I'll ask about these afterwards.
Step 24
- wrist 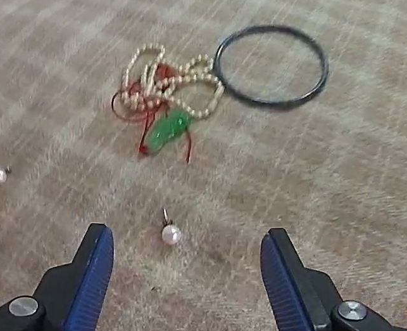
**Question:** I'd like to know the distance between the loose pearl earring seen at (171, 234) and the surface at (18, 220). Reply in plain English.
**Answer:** Straight-line distance, the loose pearl earring seen at (171, 234) to the surface at (18, 220): 8.4 centimetres.

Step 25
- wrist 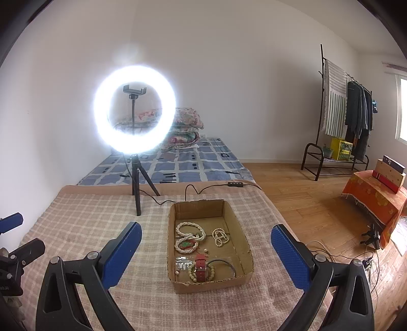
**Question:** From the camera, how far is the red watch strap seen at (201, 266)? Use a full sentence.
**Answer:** The red watch strap seen at (201, 266) lies at roughly 26.8 centimetres from the camera.

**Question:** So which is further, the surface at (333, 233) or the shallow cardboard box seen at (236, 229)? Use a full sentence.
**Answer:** Comparing how far the surface at (333, 233) and the shallow cardboard box seen at (236, 229) are from the camera, the farther is the surface at (333, 233).

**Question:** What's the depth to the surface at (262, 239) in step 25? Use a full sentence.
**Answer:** From where the picture was taken, the surface at (262, 239) in step 25 is about 40.1 centimetres away.

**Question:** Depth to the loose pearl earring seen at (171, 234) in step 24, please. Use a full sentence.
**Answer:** Relative to the camera, the loose pearl earring seen at (171, 234) in step 24 sits at a depth of 17.7 centimetres.

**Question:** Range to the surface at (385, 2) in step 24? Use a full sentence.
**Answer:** The depth of the surface at (385, 2) in step 24 is 26.1 centimetres.

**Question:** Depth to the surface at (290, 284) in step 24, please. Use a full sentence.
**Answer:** The depth of the surface at (290, 284) in step 24 is 8.8 centimetres.

